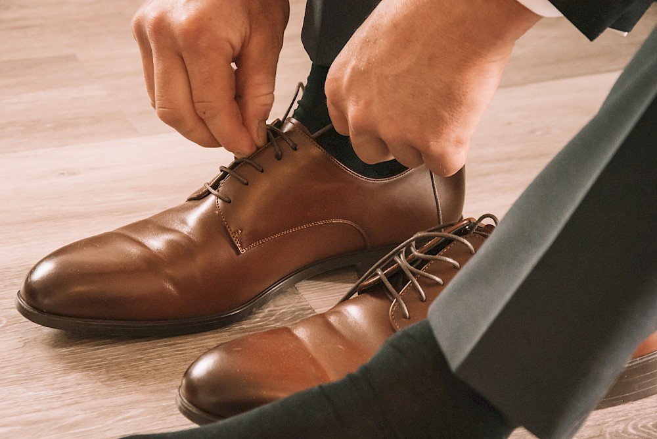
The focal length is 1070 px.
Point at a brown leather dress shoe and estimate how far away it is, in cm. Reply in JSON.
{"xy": [236, 241], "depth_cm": 64.1}
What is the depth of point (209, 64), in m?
0.58
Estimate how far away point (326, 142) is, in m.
0.67
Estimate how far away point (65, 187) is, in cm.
84.5
